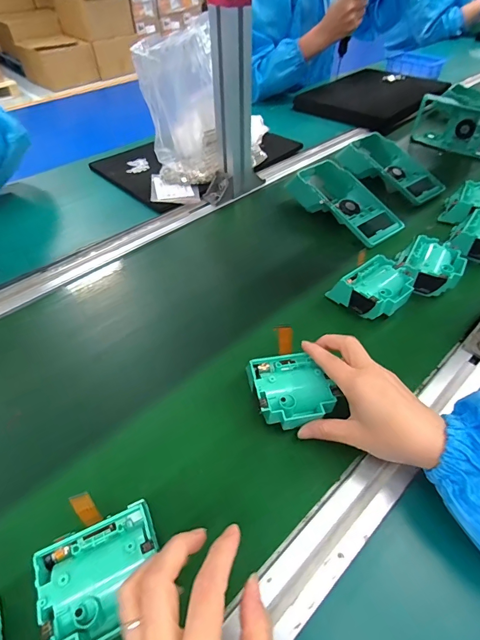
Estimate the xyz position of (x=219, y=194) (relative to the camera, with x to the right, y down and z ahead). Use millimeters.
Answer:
(-34, -211, 621)

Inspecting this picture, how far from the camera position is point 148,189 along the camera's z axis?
62.6 centimetres

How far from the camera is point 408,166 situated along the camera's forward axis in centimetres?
67.5

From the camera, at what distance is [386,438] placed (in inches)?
11.22

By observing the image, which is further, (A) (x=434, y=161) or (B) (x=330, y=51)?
(B) (x=330, y=51)

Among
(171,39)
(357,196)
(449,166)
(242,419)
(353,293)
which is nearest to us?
(242,419)

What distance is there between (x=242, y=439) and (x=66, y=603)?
0.169m

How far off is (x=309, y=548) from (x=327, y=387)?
127 mm

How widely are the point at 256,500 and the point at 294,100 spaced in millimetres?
970

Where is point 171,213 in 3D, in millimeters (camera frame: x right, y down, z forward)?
(-110, -172, 595)

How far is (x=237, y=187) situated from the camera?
62.3 centimetres

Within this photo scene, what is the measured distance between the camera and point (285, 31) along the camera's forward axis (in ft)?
3.096

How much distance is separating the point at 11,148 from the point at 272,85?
26.35 inches

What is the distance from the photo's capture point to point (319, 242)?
57.7 cm

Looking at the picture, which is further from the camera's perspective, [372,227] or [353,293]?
[372,227]

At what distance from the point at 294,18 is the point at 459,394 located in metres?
1.007

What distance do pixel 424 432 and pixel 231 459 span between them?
0.523ft

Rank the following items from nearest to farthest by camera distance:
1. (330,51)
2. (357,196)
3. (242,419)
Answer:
(242,419) → (357,196) → (330,51)

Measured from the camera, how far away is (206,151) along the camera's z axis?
611 mm

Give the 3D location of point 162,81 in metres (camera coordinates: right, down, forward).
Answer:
(-0.114, -0.349, 0.542)

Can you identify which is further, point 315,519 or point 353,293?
point 353,293

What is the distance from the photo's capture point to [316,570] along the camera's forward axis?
0.268 metres

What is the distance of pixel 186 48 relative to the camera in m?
0.520
